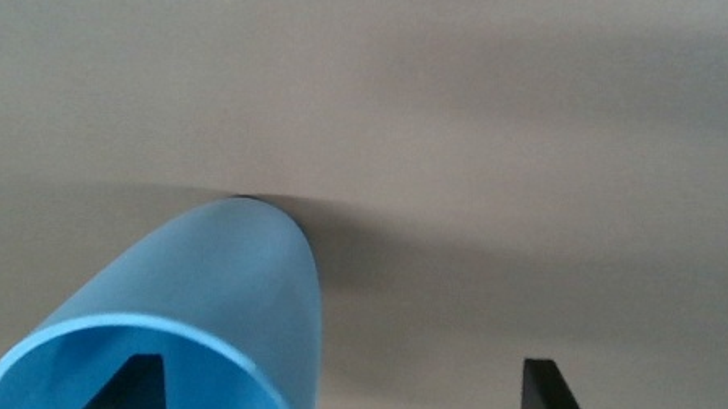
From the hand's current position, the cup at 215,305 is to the left.
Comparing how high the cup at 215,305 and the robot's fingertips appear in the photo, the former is higher.
